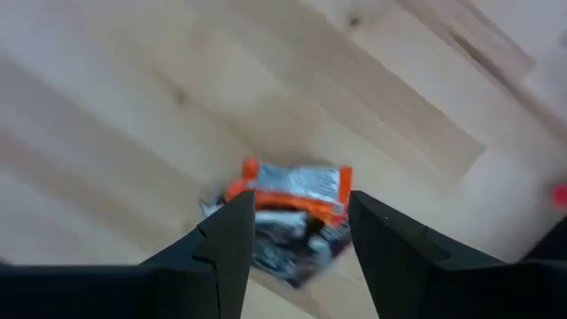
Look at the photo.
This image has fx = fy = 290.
Operator: What is the distance between the surface at (387, 19) and the surface at (407, 233), measured point to point?
A: 8.0cm
B: 2.3cm
C: 14.9cm
D: 4.3cm
Robot: C
Operator: The surface at (147, 234) — depth?
A: 21.0cm
B: 32.9cm
Robot: A
Operator: Taking 20cm as the threshold, is the surface at (407, 233) beyond it from the camera?
A: Yes
B: No
Robot: B
Operator: Tell me the distance between the camera and the surface at (150, 50).
A: 17.9cm
B: 37.1cm
C: 8.7cm
D: 4.2cm
Robot: A
Operator: How far away does the surface at (387, 19) sit from the point where this was shot?
A: 8.7cm
B: 4.3cm
C: 17.4cm
Robot: C
Operator: What's the range from the camera to the surface at (473, 120)?
A: 29.5cm
B: 18.9cm
Robot: B
Operator: How far into the scene is the surface at (342, 46), counting from the camera?
A: 8.6cm
B: 37.0cm
C: 17.8cm
D: 76.9cm
Robot: C
